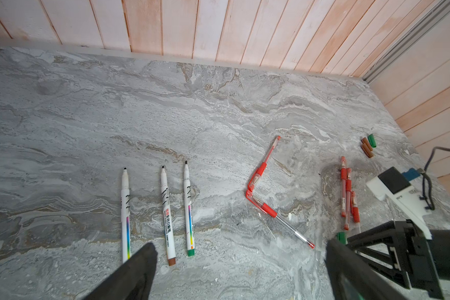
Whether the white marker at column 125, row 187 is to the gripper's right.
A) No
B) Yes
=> A
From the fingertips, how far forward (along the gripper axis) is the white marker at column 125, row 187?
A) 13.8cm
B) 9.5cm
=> A
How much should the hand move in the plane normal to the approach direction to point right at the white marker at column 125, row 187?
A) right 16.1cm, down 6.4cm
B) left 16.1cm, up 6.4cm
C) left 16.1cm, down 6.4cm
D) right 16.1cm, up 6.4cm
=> C
